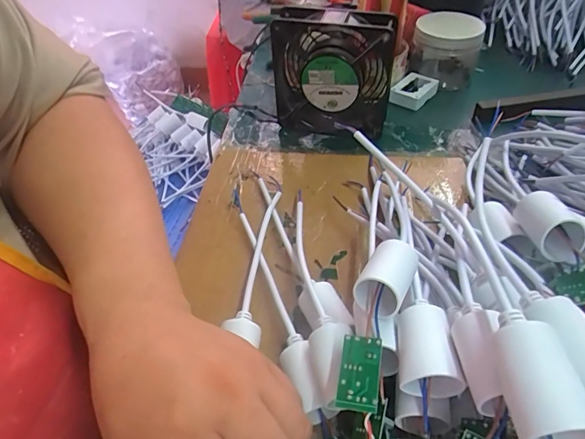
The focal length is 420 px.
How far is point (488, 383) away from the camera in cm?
17.7

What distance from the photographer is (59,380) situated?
239mm

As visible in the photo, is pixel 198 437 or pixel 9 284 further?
pixel 9 284

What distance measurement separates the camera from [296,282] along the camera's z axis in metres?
0.330

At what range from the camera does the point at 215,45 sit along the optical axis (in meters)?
1.413

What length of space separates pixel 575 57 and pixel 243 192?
474 millimetres

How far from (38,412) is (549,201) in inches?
12.47

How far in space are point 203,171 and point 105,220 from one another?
2.130 ft

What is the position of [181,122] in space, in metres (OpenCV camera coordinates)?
(-0.231, -0.203, 0.890)

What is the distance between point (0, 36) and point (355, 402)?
0.295 metres

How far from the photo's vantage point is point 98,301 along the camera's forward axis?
0.237 meters

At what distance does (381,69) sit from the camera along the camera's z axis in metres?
0.480

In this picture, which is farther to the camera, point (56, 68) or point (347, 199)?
point (347, 199)

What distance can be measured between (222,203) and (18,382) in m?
0.222

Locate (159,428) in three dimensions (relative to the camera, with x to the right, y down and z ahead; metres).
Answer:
(-0.056, 0.089, 0.177)

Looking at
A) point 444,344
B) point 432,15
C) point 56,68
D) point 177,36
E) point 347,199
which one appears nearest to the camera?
point 444,344

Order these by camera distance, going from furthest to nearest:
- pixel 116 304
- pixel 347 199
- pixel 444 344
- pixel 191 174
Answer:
pixel 191 174
pixel 347 199
pixel 116 304
pixel 444 344

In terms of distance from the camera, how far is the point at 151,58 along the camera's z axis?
170.7 centimetres

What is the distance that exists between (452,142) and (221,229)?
265 millimetres

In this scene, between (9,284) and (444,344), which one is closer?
(444,344)

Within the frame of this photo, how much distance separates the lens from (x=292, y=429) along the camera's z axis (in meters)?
0.199

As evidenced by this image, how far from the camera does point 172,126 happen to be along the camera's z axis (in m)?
0.895

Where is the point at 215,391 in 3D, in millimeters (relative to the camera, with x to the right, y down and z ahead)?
(-34, 78, 188)
